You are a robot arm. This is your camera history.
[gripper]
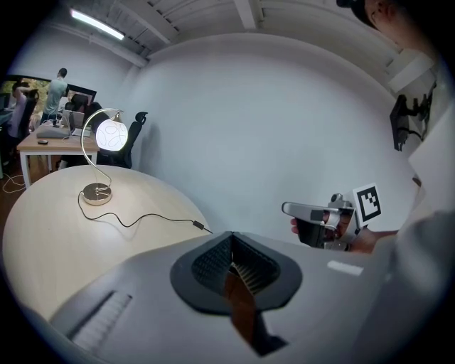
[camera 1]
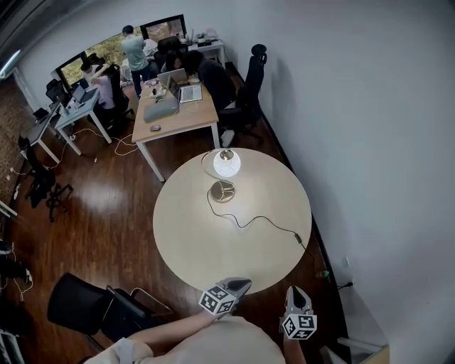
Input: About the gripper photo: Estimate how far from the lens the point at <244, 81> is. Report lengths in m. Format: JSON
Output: {"value_m": 0.825}
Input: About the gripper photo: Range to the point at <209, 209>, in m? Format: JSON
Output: {"value_m": 1.037}
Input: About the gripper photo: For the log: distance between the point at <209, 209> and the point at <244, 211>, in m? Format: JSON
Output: {"value_m": 0.343}
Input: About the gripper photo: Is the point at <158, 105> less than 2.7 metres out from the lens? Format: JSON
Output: {"value": true}
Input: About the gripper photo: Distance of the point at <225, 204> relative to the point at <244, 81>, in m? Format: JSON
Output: {"value_m": 1.219}
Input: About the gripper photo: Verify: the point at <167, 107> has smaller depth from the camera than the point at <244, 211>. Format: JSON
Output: {"value": false}
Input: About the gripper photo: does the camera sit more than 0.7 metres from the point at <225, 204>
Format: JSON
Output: {"value": true}
